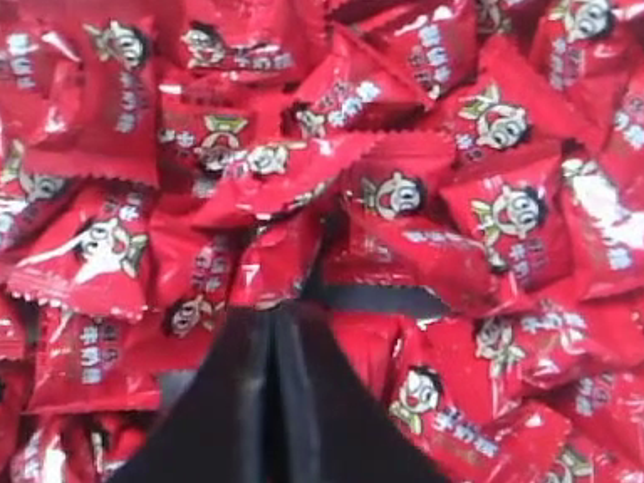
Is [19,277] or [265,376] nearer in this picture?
[265,376]

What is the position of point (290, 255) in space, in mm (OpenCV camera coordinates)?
(-7, 3, 186)

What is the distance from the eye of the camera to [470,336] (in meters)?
0.201

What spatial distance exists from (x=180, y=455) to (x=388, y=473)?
0.019 meters

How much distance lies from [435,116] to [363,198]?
26mm

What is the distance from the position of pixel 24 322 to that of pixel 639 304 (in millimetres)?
143

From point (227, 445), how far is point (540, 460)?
0.127m

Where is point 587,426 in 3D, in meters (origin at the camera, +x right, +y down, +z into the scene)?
(0.060, 0.041, 0.198)

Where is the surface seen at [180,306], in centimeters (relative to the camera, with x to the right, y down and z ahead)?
(-3.3, 1.5, 19.4)

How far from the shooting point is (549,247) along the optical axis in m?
0.199

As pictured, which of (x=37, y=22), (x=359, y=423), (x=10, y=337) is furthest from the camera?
(x=10, y=337)

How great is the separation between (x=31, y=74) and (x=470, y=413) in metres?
0.126

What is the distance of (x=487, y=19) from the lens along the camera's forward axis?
0.630ft

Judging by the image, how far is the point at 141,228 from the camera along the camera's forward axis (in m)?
0.190

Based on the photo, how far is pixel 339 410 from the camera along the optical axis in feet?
0.292

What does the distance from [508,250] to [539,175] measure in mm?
19

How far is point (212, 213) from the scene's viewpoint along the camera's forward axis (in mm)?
183

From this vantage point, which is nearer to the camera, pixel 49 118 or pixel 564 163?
pixel 49 118

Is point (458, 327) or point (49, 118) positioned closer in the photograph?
point (49, 118)

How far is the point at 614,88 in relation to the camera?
0.600ft

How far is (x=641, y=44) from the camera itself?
0.598 feet

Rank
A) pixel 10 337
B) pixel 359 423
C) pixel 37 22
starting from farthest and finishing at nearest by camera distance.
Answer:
pixel 10 337 → pixel 37 22 → pixel 359 423

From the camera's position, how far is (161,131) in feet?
0.632
